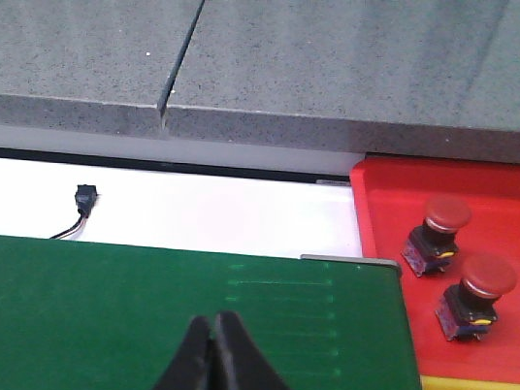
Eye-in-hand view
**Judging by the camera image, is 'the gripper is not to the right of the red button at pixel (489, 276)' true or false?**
True.

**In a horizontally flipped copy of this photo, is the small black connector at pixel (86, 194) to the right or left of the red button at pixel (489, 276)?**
Right.

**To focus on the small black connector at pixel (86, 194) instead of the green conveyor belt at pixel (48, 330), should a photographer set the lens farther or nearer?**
Farther.

